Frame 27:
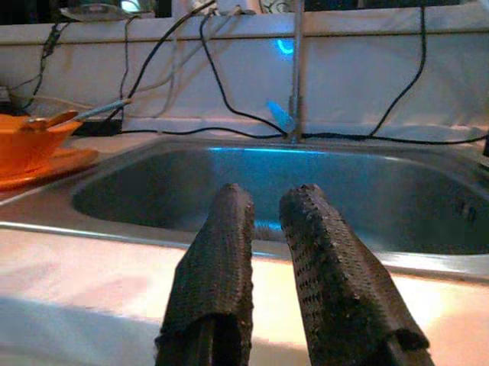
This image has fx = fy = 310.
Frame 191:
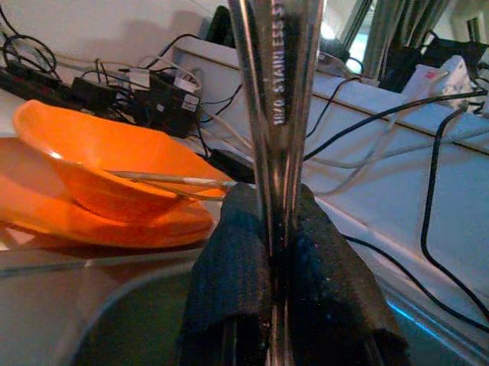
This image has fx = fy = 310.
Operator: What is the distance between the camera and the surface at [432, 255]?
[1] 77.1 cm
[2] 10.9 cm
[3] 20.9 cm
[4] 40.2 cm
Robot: [4] 40.2 cm
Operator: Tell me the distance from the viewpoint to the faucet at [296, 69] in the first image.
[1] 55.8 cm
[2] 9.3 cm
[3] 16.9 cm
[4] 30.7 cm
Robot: [1] 55.8 cm
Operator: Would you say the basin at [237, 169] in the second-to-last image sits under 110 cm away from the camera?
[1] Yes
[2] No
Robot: [1] Yes
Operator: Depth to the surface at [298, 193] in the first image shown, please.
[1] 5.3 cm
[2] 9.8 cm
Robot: [2] 9.8 cm
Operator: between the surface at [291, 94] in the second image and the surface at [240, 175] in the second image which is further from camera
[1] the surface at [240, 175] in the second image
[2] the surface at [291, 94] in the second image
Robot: [1] the surface at [240, 175] in the second image
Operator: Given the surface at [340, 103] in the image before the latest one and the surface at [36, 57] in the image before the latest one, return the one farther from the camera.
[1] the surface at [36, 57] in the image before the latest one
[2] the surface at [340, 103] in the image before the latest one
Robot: [1] the surface at [36, 57] in the image before the latest one
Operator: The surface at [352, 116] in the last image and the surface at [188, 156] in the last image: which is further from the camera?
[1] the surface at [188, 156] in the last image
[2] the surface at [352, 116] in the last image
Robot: [2] the surface at [352, 116] in the last image
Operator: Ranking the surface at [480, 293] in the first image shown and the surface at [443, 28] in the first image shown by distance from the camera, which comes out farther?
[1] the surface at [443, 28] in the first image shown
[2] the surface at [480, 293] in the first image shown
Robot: [1] the surface at [443, 28] in the first image shown
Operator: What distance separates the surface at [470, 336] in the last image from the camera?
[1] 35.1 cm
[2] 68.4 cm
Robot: [1] 35.1 cm
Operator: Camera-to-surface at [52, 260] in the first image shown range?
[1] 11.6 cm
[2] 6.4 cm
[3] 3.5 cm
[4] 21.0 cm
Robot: [4] 21.0 cm
